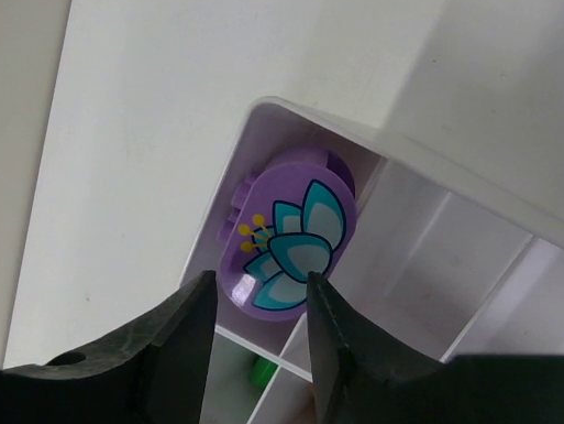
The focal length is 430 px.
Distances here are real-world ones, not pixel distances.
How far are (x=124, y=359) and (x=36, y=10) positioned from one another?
0.46 m

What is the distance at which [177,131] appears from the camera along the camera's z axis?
367mm

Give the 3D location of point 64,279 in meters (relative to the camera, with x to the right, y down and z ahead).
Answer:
(-0.255, 0.079, 0.497)

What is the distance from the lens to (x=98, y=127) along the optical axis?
16.96 inches

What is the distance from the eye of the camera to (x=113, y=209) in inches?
16.88

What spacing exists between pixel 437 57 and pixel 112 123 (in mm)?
304

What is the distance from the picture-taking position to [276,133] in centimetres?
16.3

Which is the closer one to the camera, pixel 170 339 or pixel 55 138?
pixel 170 339

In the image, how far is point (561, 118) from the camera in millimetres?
212

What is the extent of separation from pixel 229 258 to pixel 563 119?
0.581 ft

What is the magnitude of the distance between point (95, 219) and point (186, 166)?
0.15 metres

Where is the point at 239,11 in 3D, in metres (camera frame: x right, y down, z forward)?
(-0.031, -0.146, 0.319)

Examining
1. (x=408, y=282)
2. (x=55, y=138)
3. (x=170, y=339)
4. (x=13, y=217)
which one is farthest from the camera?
(x=13, y=217)

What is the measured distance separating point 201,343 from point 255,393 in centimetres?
17.2

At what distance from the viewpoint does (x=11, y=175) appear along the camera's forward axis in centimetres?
49.0

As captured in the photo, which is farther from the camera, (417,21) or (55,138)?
(55,138)

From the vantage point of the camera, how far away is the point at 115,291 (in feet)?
1.44

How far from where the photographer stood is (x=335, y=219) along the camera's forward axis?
147mm

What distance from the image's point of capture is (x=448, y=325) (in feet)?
0.81

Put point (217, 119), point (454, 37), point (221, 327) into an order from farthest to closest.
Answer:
1. point (217, 119)
2. point (454, 37)
3. point (221, 327)

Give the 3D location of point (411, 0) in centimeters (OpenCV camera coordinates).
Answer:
(7.4, -12.0, 24.8)

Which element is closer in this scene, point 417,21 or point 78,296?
point 417,21

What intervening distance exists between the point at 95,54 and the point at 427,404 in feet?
1.52
